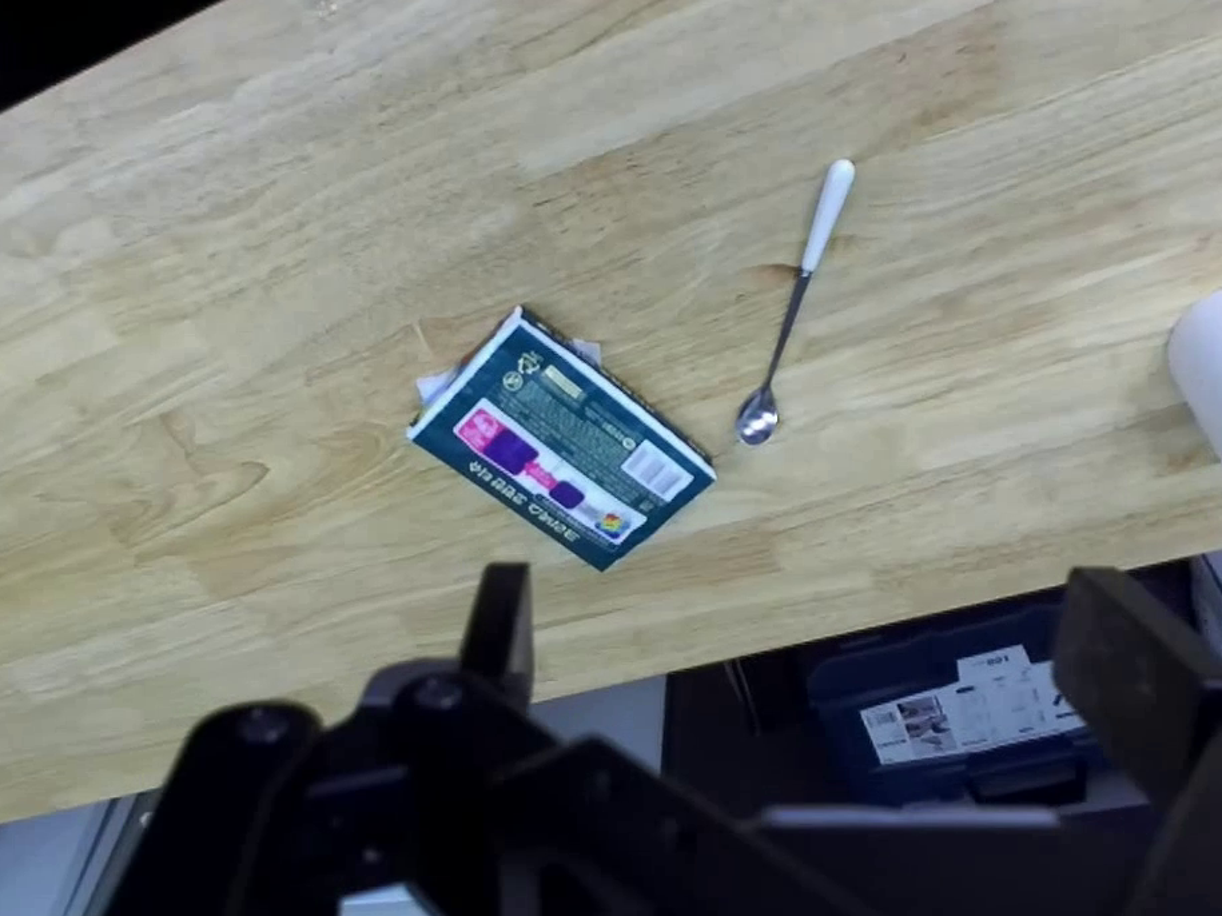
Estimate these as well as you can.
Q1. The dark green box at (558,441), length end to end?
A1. Roughly 159 mm.

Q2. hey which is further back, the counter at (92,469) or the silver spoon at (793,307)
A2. The counter sits farther back.

